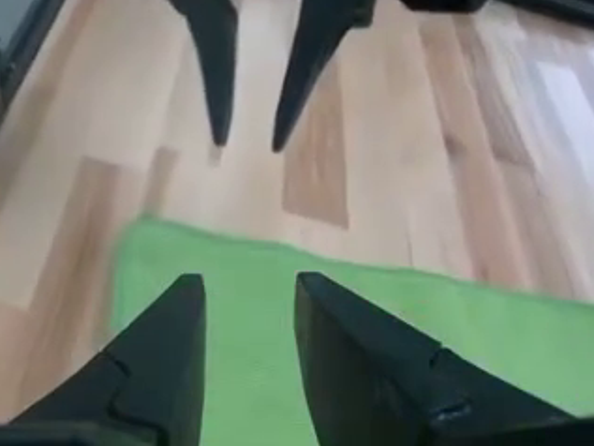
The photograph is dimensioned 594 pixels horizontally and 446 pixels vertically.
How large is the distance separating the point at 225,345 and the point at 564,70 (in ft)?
1.719

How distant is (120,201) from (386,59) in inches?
12.37

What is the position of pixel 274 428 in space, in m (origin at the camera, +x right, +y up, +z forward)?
(-0.012, -0.100, 0.304)

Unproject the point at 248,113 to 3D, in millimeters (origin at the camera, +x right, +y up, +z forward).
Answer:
(-37, 81, 448)

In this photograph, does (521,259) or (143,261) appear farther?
(521,259)

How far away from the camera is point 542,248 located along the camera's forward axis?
47.3cm

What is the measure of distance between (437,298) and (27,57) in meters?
0.318

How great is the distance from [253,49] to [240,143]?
117 millimetres

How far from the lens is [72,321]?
0.965 feet

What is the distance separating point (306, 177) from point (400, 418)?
1.188 feet

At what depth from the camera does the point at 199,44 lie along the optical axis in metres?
0.272

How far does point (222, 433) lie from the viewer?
0.290 meters

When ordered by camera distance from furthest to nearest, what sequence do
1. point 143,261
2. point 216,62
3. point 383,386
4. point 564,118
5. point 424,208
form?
1. point 564,118
2. point 424,208
3. point 143,261
4. point 216,62
5. point 383,386

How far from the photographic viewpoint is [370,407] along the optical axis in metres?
0.076

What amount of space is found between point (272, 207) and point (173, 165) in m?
0.070

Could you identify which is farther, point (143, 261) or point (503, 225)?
point (503, 225)

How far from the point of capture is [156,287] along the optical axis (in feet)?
1.068

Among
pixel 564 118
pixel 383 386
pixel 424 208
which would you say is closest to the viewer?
pixel 383 386

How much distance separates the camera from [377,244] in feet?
1.352

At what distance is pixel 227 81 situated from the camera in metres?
0.271

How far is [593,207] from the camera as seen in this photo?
0.531 meters

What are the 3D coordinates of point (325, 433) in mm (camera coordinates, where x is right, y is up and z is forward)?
(4, -31, 92)

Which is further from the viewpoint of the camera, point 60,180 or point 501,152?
point 501,152
